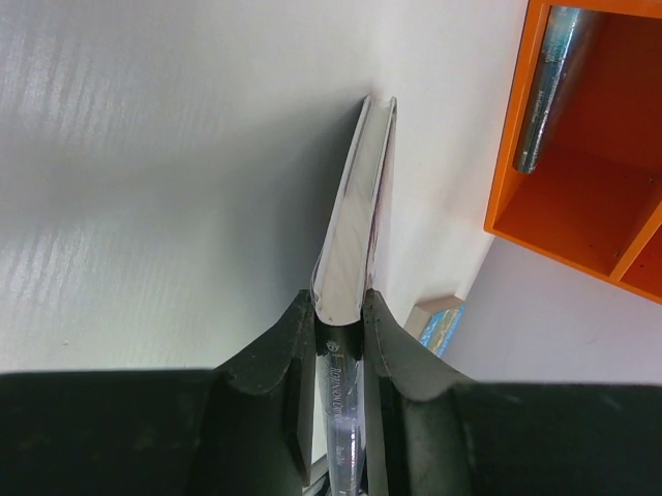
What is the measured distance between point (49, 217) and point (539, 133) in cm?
50.7

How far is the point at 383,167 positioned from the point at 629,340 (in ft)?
2.295

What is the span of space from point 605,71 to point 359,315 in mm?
637

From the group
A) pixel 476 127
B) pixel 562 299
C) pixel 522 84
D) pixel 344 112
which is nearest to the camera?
pixel 344 112

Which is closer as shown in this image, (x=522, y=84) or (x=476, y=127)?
(x=476, y=127)

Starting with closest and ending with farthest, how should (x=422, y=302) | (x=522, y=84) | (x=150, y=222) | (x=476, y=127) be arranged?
(x=150, y=222) → (x=476, y=127) → (x=522, y=84) → (x=422, y=302)

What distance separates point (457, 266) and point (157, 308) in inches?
19.42

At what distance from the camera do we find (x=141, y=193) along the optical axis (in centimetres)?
14.2

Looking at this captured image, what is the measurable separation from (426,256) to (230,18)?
34.8cm

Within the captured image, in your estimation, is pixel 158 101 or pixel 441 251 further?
pixel 441 251

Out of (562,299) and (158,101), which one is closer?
(158,101)

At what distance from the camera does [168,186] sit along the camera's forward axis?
5.86 inches

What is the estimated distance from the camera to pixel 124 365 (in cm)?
16.8

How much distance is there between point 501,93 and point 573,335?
1.637 feet

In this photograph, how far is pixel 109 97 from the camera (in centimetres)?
12.0

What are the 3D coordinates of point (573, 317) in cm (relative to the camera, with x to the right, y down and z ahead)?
(42.1, 12.2, 71.0)

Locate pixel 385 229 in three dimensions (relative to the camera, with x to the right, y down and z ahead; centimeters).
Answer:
(3.8, -1.4, 31.1)

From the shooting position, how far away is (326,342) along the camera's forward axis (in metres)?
0.131

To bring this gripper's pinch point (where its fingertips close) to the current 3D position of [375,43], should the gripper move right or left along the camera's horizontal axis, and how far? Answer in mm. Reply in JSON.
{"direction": "right", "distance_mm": 20}

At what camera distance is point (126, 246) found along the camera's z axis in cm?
14.6

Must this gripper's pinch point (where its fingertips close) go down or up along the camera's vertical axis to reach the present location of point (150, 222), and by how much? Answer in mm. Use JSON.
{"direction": "up", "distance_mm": 29}

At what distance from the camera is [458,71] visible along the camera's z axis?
311 mm

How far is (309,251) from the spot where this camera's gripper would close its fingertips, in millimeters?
102

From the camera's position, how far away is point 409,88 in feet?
0.855

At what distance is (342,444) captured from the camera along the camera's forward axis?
195 mm

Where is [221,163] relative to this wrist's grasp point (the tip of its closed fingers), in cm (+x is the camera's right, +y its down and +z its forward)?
(-4.8, -5.4, 1.5)

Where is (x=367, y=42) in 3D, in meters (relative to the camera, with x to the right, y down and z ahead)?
(0.016, -0.106, 0.207)
